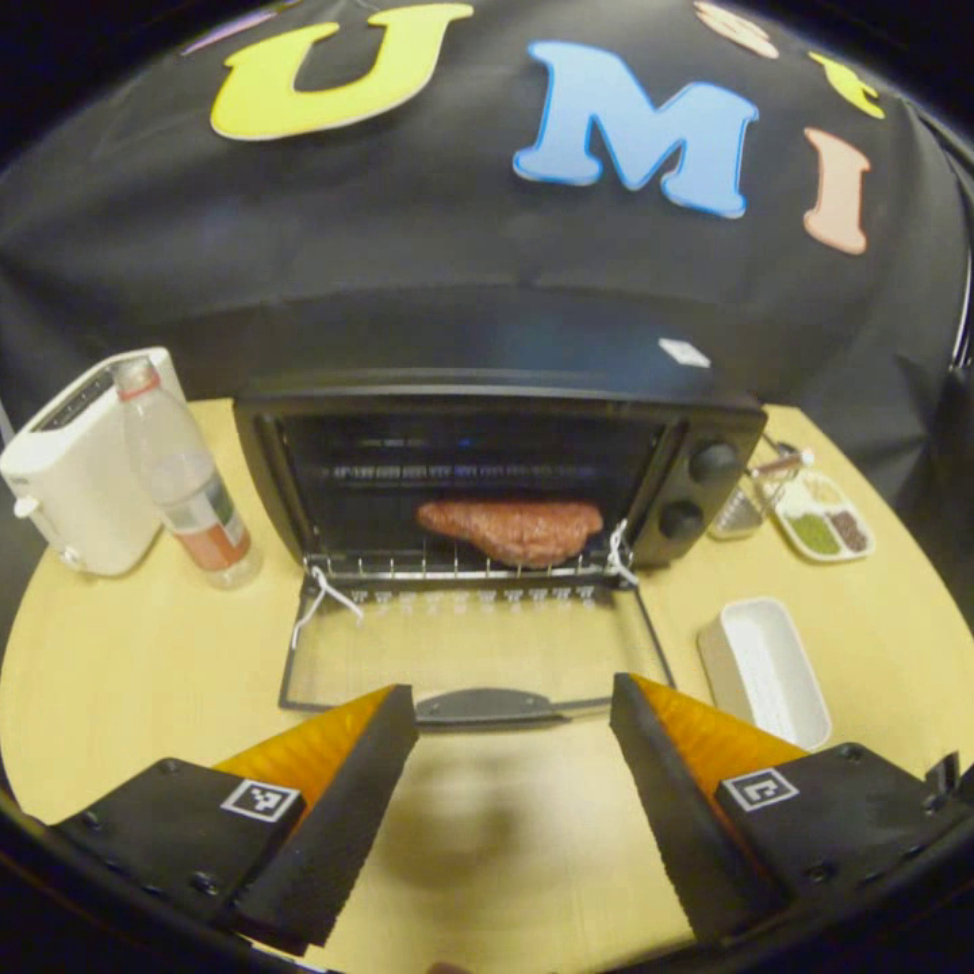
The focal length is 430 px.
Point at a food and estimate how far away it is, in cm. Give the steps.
Position in the image: (514, 528)
Edges: (434, 533), (594, 535)
Size in pixels = √((594 − 434)² + (535 − 533)²) = 160 px
Physical size ≈ 11.3 cm
Depth = focal length × physical size ÷ size in pixels = 430 × 11.3 ÷ 160 = 30.4 cm
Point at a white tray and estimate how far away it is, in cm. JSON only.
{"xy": [766, 670], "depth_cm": 29.3}
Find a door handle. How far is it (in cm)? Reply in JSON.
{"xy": [487, 706], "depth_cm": 25.3}
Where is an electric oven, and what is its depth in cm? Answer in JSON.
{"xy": [498, 467], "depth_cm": 27.6}
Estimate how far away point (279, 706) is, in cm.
24.4
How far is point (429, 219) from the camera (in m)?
0.416
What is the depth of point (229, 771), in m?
0.070
